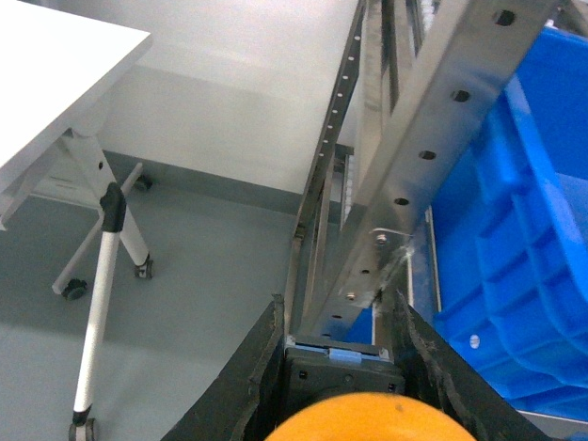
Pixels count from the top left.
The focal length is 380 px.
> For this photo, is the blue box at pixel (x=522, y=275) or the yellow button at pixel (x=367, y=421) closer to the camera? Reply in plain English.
The yellow button is closest.
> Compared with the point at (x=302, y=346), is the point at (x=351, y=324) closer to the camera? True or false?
False
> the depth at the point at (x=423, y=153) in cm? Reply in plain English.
I'd say 28.7 cm.
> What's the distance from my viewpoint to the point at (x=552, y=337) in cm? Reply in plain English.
Roughly 20.8 cm from the viewpoint.
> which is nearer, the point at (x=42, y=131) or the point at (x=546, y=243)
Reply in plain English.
The point at (x=546, y=243), I think.
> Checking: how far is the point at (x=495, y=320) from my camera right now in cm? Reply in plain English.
Looks like 25.0 cm.
